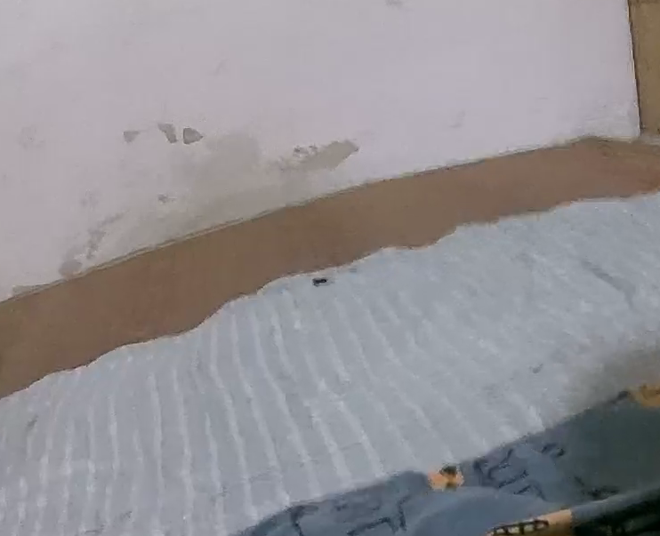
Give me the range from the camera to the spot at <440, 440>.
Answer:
0.34 m.
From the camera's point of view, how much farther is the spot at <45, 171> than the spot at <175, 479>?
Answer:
0.94 m.
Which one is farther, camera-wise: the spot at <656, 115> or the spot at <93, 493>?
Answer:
The spot at <656, 115>.
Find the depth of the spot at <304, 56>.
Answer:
1.37 m.
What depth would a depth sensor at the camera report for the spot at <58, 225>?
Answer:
1.35 m.
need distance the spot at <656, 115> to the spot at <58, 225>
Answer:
1.38 m.
